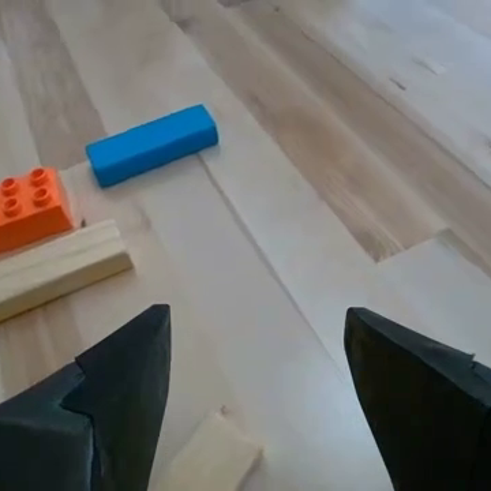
Pushing the orange brick seen at <3, 217> rightward: does that bring it nearer the image centre?
yes

If the arm must stay on the far side of the orange brick seen at <3, 217> from the blue bar, which side of the orange brick seen at <3, 217> should it be on, left or right?
left

